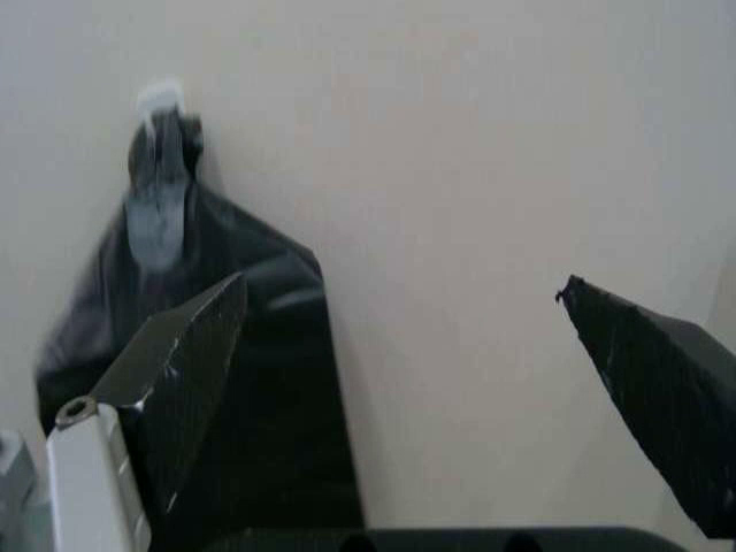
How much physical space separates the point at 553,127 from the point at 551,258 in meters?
0.109

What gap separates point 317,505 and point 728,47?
0.568 m

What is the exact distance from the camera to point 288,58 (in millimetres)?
405

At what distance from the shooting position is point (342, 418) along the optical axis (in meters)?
0.382

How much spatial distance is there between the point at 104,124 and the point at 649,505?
0.743 metres

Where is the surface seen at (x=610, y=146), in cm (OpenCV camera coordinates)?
(27.4, -10.8, 40.9)

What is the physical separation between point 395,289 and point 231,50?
26.8 cm

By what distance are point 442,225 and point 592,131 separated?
0.182m

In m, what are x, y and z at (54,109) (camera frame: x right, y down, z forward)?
(-0.345, -0.140, 0.415)

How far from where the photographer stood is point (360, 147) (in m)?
0.416

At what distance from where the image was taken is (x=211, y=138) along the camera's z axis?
419 millimetres

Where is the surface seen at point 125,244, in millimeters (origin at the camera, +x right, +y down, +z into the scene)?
(-235, -24, 369)

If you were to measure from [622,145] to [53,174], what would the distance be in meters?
0.643

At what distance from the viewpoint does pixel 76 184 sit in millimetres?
425

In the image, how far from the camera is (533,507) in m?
0.470

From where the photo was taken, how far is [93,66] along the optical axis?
40.9 cm

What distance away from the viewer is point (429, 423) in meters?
0.456

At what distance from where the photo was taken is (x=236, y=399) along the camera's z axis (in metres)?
0.397
